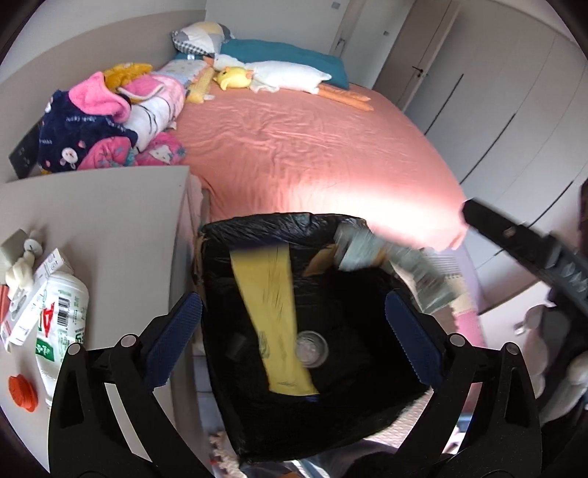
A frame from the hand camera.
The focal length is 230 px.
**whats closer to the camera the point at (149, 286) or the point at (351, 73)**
point at (149, 286)

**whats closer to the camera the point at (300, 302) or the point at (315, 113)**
point at (300, 302)

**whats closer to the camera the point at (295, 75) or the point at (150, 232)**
point at (150, 232)

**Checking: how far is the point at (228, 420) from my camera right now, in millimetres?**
198

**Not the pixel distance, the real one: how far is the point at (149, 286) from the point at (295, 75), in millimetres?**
1437

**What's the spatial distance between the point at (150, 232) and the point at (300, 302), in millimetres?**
387

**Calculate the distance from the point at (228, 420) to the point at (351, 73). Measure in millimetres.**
4468

